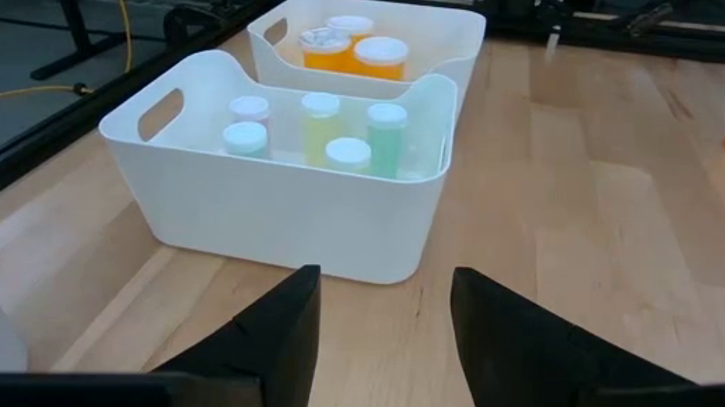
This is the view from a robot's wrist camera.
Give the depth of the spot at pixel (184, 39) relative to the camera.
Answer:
About 53.3 cm.
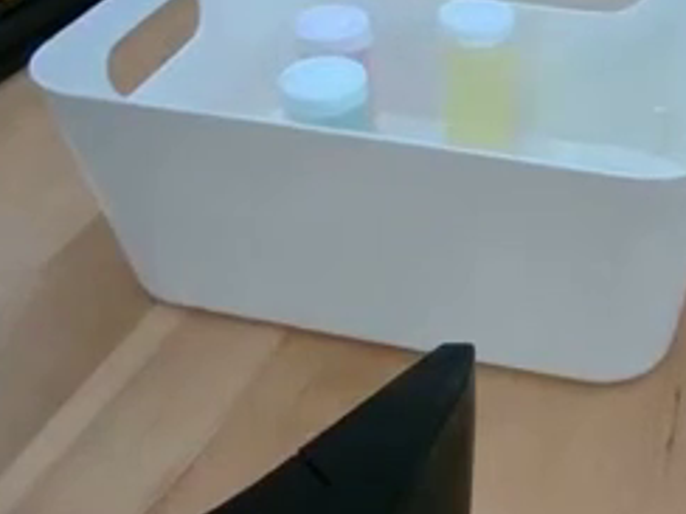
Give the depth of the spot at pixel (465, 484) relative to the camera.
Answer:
About 9.6 cm.
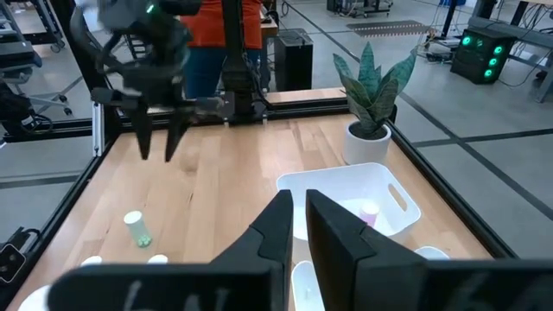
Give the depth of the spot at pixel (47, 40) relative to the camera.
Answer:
About 373.3 cm.
